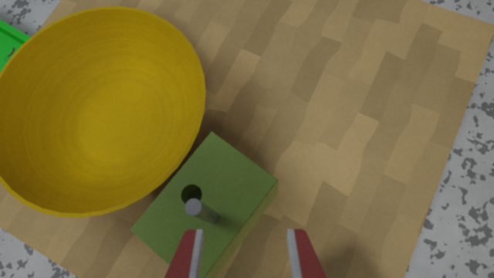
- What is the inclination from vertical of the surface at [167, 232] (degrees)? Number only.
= 90
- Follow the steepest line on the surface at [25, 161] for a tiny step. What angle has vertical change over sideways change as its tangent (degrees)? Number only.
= 53
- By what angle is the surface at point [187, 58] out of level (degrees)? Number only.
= 63
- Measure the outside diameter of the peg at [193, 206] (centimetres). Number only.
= 0.9
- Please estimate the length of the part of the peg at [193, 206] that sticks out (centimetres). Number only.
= 6.0
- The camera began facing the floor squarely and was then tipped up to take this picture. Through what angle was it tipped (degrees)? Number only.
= 19
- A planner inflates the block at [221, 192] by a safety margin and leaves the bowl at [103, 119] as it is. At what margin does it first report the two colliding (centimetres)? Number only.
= 0.5
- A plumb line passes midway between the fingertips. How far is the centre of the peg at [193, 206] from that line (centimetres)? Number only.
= 3.5
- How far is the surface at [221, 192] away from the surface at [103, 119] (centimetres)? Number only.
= 15.6
